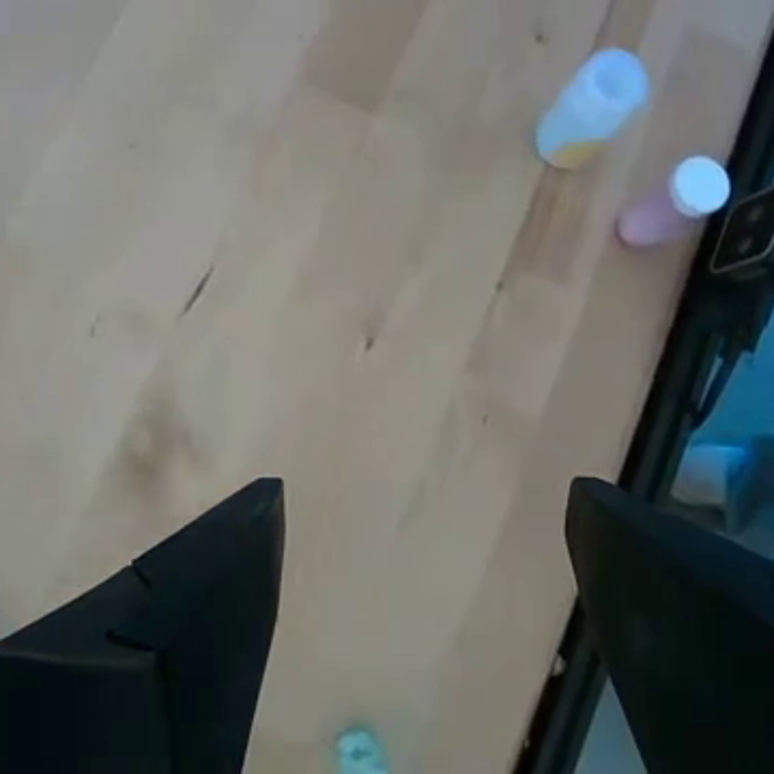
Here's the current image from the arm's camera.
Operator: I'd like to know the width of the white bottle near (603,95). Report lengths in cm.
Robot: 3.1 cm
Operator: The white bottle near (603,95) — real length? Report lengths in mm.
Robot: 65 mm
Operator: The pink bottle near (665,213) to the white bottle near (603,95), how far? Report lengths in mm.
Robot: 63 mm
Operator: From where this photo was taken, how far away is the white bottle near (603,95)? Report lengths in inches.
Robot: 12.5 in
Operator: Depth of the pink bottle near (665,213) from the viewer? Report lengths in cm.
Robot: 33.0 cm
